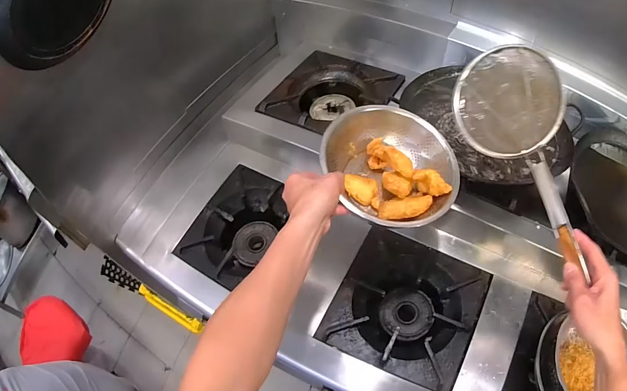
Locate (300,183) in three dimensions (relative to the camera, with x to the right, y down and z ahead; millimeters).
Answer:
(-17, -16, 477)

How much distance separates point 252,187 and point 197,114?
287 millimetres

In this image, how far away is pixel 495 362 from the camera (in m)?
0.611

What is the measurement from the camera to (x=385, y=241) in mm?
790

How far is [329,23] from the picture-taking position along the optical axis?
1.123m

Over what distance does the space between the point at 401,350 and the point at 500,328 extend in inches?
8.72

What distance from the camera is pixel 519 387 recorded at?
0.572 meters

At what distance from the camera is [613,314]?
0.278 metres

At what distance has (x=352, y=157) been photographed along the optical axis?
0.637 m

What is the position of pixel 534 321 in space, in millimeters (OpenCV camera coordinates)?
(471, 278, 639)

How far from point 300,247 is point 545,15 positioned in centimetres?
81.9

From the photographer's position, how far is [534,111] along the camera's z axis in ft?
1.502

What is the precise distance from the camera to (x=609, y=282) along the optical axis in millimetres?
293

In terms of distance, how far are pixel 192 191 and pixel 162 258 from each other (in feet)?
0.633

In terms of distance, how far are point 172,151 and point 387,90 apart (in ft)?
1.988

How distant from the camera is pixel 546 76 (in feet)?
1.472

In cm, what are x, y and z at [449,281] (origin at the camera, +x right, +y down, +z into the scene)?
(29.7, 19.1, 73.3)
